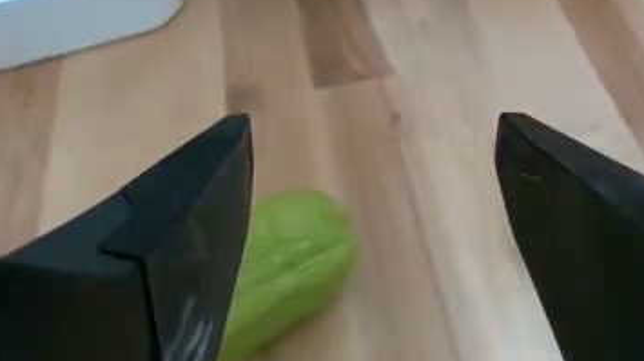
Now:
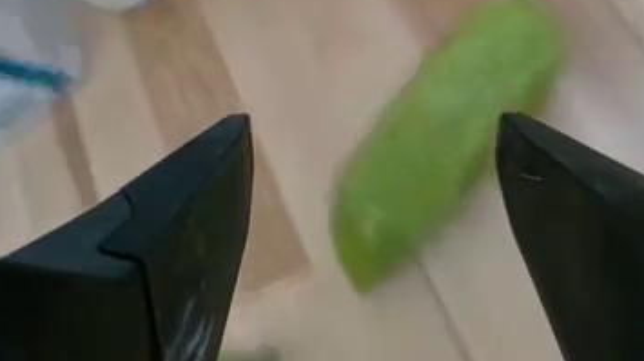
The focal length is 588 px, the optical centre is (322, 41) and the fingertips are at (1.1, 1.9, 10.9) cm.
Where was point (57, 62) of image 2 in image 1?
out of view
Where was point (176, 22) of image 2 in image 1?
[27, 102]
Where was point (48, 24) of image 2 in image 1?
out of view
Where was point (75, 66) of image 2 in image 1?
out of view
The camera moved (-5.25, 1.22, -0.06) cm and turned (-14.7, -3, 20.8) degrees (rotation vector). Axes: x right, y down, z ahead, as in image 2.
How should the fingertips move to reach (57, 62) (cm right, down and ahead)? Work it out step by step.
Same point in image 1: out of view, so can't triangulate
Depth by eye ≈ 30.4 cm
Right of the camera = (x − centre x) × depth / focal length = (57 − 322) × 30.4 / 588 = -13.7 cm
Down from the camera = (y − centre y) × depth / focal length = (62 − 41) × 30.4 / 588 = 1.1 cm
Offset = (right, down, depth) − fingertips = (-13.7, 1.1, 30.4) − (1.1, 1.9, 10.9) = (-14.8, -0.8, 19.5) cm
Between the fingers? no
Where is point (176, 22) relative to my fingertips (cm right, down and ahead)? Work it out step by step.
Same point in image 1: (27, 102)
Lens distortion: small
Without the rotation = (27, 102) rotated by (14.7, 3, -20.8) degrees = (81, 46)
Parallax in x = 81 − 176 = -95 px
Pixels from centre = 81 − 322 = -241 px
Depth = (focal length × move right − pixels from centre × move ahead) / parallax = (588 × (-5.25) − (-241) × (-0.06)) / (-95) = (-3087 − 14.46) / (-95) = -3101.46 / (-95) = 32.6 cm
Right of the camera = (x − centre x) × depth / focal length = (176 − 322) × 32.6 / 588 = -8.1 cm
Down from the camera = (y − centre y) × depth / focal length = (22 − 41) × 32.6 / 588 = -1.1 cm
Offset = (right, down, depth) − fingertips = (-8.1, -1.1, 32.6) − (1.1, 1.9, 10.9) = (-9.2, -3.0, 21.7) cm
Between the fingers? no
